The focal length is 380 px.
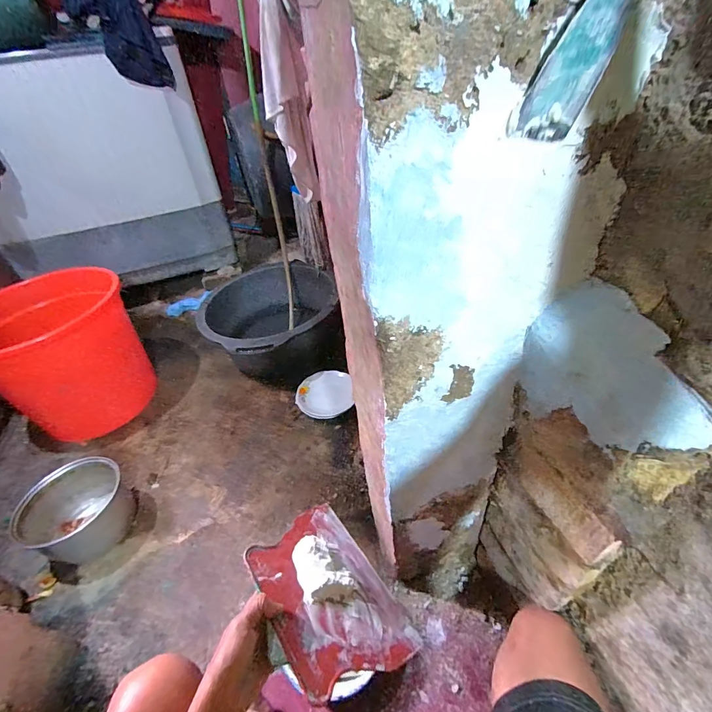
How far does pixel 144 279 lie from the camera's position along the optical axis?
186.4cm

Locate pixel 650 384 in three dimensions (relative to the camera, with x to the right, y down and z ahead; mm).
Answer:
(262, 25, 338)

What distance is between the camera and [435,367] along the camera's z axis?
397 millimetres

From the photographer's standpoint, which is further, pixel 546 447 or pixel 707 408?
pixel 546 447

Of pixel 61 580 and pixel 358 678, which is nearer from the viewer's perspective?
pixel 358 678

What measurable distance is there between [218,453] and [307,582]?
31.55 inches

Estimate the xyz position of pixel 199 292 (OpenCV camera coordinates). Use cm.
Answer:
(-83.5, -34.0, 201.9)

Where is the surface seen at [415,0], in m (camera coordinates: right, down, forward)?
(0.033, -0.198, 0.211)

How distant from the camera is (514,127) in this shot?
0.880ft

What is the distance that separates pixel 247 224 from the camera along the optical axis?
2023 millimetres

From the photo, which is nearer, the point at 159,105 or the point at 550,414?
the point at 550,414

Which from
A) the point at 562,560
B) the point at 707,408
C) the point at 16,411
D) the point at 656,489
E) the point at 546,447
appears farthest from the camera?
the point at 16,411

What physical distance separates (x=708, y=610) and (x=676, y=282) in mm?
326

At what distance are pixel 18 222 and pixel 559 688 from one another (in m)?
2.20

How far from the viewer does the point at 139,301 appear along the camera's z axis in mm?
1885

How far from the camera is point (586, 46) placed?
236 millimetres

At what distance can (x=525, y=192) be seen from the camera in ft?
0.99

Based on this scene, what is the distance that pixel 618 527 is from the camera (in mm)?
387

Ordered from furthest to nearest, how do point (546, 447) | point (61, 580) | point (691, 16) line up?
point (61, 580), point (546, 447), point (691, 16)

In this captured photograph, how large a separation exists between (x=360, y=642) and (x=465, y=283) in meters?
0.41

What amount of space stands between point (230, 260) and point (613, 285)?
195.1 centimetres

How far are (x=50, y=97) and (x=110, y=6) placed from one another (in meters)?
0.39

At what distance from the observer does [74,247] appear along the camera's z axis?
1654 millimetres
